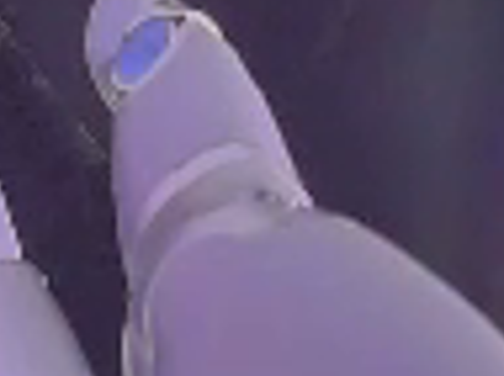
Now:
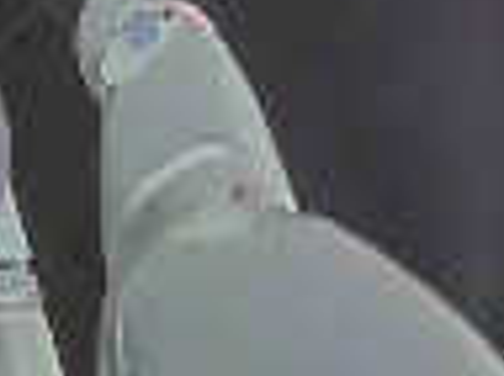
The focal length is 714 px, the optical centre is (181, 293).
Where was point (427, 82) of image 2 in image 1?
[383, 117]
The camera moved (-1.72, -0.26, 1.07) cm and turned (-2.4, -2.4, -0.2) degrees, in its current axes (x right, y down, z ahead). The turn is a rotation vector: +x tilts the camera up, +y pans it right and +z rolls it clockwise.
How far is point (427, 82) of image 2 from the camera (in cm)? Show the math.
Match in image 1: (383, 117)
Lens distortion: too large to triangulate
Estimated depth ~ 104.6 cm
